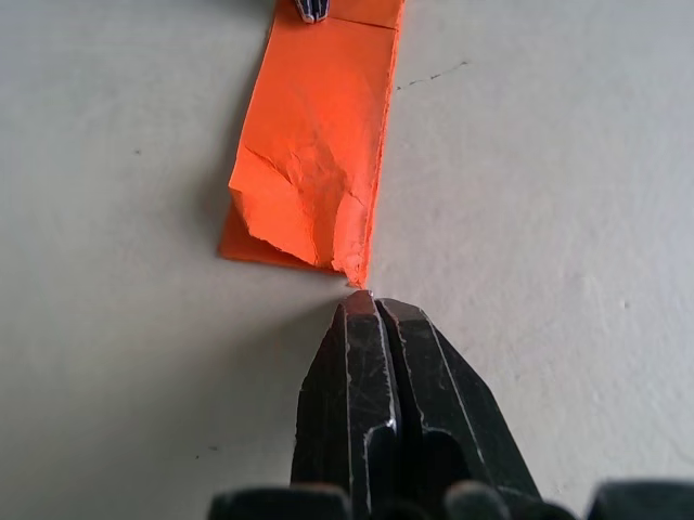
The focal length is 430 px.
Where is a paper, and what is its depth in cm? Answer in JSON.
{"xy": [307, 170], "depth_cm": 10.7}
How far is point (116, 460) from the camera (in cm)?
9.1
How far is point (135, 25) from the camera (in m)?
0.12
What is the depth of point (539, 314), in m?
0.11
